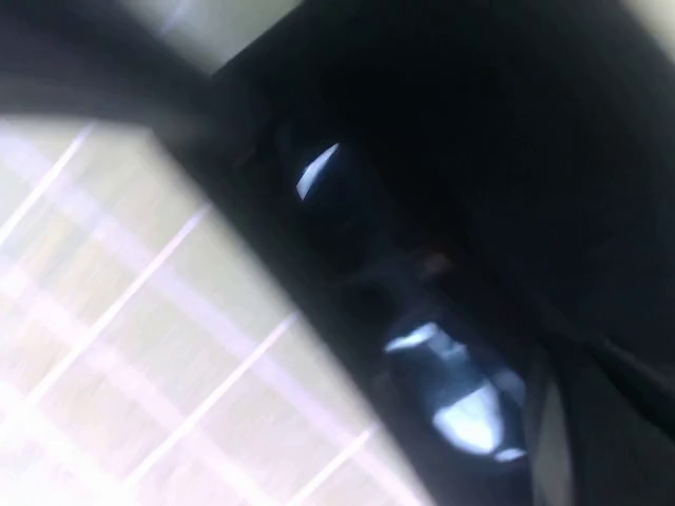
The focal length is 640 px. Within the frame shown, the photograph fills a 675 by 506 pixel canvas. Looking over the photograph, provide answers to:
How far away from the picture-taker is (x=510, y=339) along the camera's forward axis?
0.226m

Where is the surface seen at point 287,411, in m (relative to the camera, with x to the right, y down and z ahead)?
(-0.017, 0.052, 0.230)

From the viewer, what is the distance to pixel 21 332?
0.238m

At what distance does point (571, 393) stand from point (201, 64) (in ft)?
0.576

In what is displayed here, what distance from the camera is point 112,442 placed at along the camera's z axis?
0.240 metres

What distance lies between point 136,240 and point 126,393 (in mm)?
57

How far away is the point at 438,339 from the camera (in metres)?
0.226

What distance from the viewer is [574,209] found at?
0.722ft

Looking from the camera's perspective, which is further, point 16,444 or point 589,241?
point 16,444

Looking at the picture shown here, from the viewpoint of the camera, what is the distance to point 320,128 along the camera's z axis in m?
0.220

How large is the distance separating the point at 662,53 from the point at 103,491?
0.834ft

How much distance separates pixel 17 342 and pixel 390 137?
156 mm

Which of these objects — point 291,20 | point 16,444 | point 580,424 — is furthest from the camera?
point 16,444

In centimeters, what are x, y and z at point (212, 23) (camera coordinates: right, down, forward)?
(-4.2, -8.4, 22.2)

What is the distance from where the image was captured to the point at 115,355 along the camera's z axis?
0.763ft

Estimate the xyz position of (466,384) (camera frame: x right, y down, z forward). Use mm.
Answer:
(47, 42, 228)

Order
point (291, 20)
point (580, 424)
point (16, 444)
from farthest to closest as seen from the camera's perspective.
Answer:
point (16, 444) > point (291, 20) > point (580, 424)

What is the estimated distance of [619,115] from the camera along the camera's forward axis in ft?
0.707

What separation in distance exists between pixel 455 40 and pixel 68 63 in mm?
131

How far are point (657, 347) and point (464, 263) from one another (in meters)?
0.073

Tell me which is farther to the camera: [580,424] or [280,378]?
[280,378]

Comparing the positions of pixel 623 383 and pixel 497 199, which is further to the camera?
pixel 497 199

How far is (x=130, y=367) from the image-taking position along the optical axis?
23.3 centimetres
